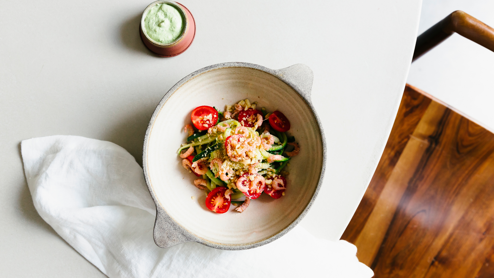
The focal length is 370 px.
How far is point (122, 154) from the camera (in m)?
0.454
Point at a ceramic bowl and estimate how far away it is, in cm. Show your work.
Position in the image: (179, 181)
Edges: (169, 246), (298, 64)
Apparent size = sqrt((298 - 169)^2 + (246 - 64)^2) = 223 px
Actual size ≈ 25.2 cm
Distance from the camera = focal length * actual size / apparent size = 370 * 25.2 / 223 = 41.8 cm
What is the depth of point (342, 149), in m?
0.463
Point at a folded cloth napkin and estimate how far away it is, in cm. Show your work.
Position in the image: (127, 219)
Edges: (26, 177), (369, 276)
Apparent size = sqrt((369 - 26)^2 + (276 - 177)^2) = 357 px
Actual size ≈ 45.1 cm
Distance from the camera = focal length * actual size / apparent size = 370 * 45.1 / 357 = 46.7 cm
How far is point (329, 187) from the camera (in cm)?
46.4
